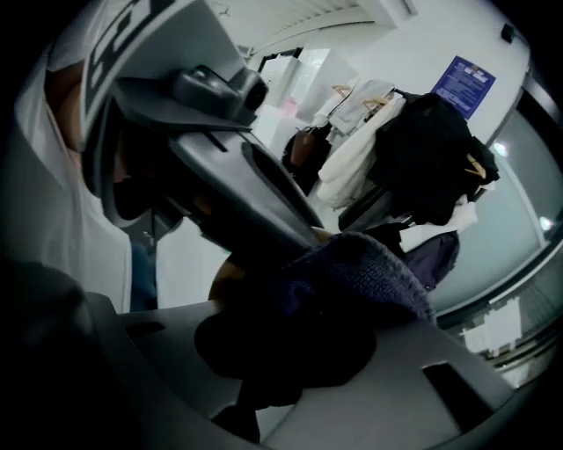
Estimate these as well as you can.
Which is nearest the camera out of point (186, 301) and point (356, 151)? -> point (186, 301)
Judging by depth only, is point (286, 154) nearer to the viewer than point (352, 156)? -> no
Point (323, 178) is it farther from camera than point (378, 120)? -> yes
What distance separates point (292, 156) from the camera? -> 105.2 cm
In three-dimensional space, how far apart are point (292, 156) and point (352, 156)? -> 60.8 cm
